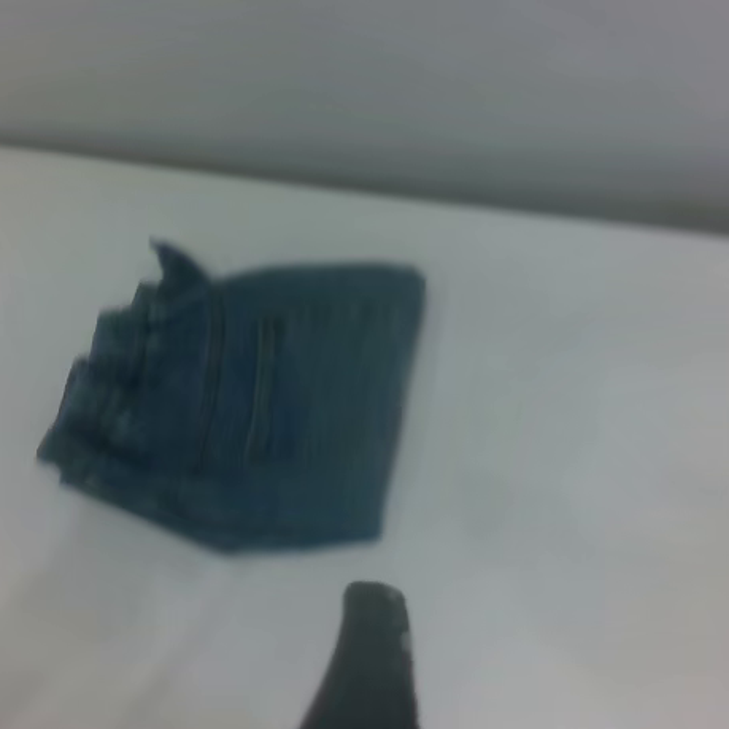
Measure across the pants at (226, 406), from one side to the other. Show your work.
Real span ≈ 22.6 cm
Edge pixels: (200, 542), (252, 272)
Apparent span = √((252 − 200)² + (542 − 272)²) = 275 px
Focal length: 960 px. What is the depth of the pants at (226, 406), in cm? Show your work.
Distance = focal length × real span ÷ apparent span = 960 × 22.6 ÷ 275 = 78.9 cm
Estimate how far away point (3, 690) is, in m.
0.701
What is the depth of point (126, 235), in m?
0.867
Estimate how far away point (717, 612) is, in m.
0.594
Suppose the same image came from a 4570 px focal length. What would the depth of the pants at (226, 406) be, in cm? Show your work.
Distance = focal length × real span ÷ apparent span = 4570 × 22.6 ÷ 275 = 375.6 cm
